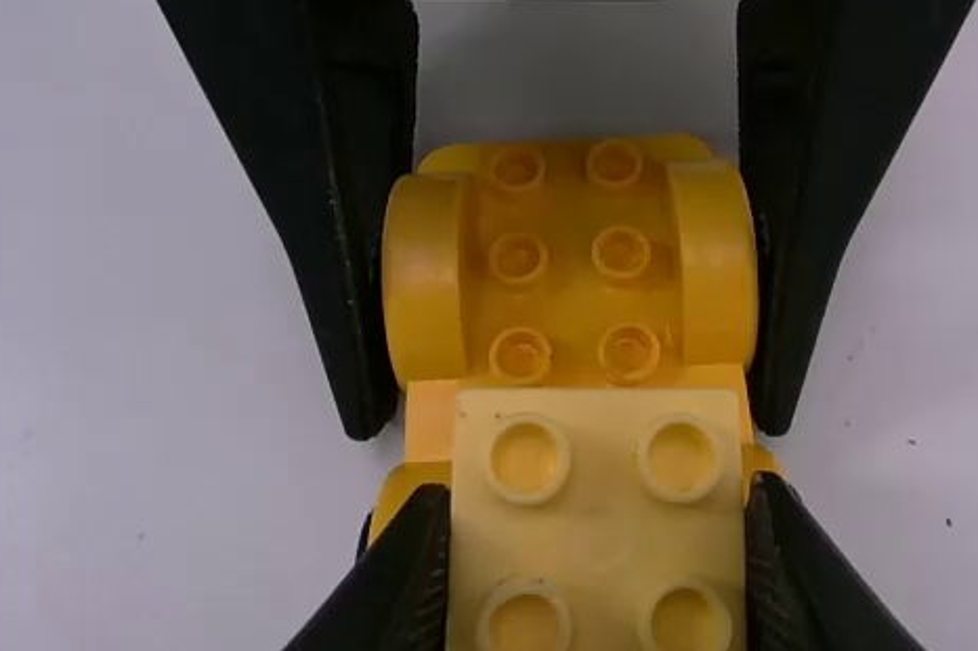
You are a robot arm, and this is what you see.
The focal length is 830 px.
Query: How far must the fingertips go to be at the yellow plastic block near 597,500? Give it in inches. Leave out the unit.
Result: 0.3
